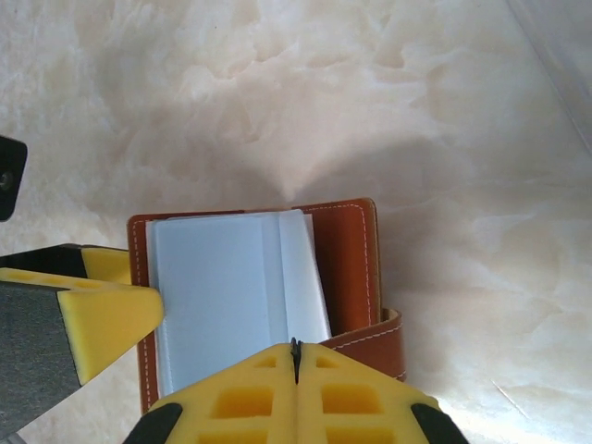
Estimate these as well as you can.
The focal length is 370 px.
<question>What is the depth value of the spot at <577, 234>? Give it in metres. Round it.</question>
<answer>0.12</answer>
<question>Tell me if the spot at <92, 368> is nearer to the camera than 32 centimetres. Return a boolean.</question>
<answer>true</answer>
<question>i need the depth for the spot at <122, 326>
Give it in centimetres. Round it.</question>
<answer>14</answer>
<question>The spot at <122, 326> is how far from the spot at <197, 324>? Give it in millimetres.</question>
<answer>29</answer>
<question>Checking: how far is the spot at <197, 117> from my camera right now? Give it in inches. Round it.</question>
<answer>9</answer>
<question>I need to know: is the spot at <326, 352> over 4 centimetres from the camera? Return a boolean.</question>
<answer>true</answer>
